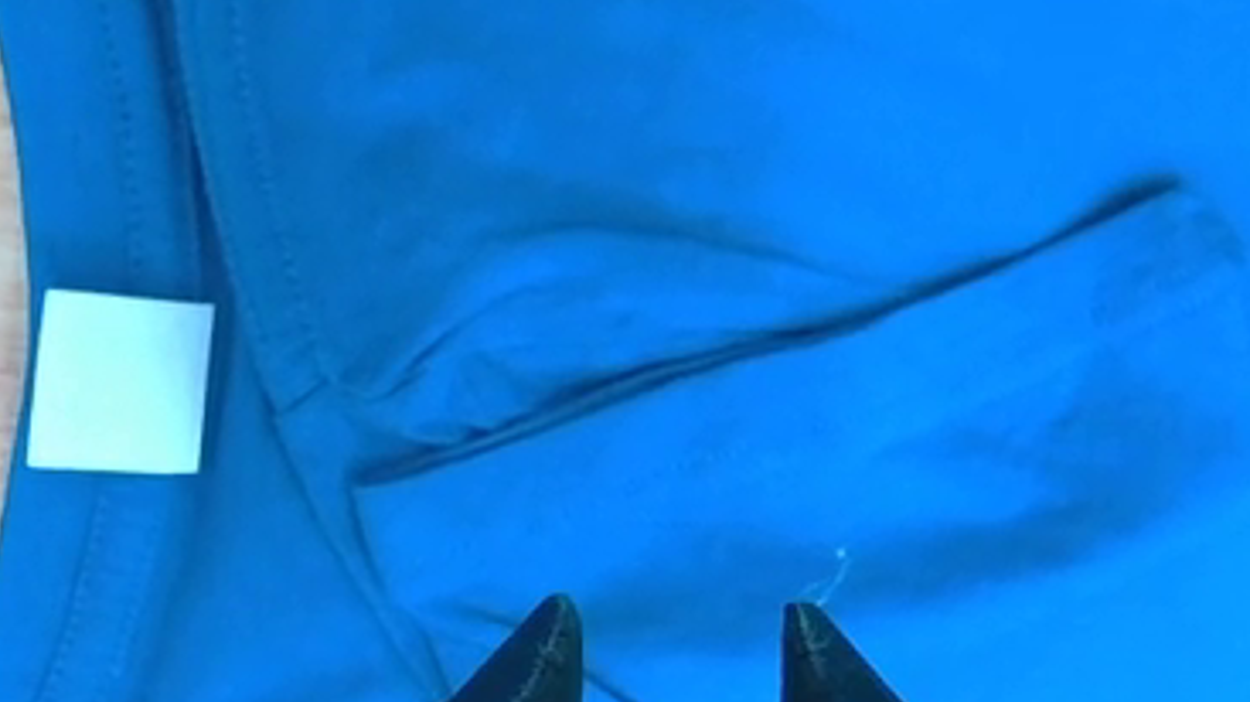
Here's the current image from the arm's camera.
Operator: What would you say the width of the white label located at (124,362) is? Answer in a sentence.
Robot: From the image, the width of the white label located at (124,362) is estimated at 0.023 metres.
